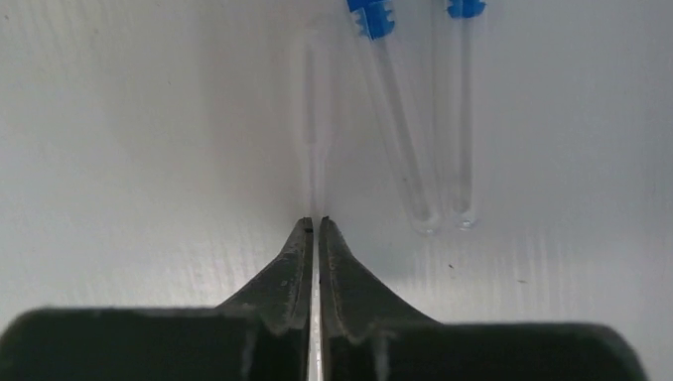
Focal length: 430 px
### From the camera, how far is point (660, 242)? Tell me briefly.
I'd say 14.8 centimeters.

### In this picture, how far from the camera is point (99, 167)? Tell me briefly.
That's 14.7 centimeters.

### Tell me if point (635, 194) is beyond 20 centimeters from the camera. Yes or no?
no

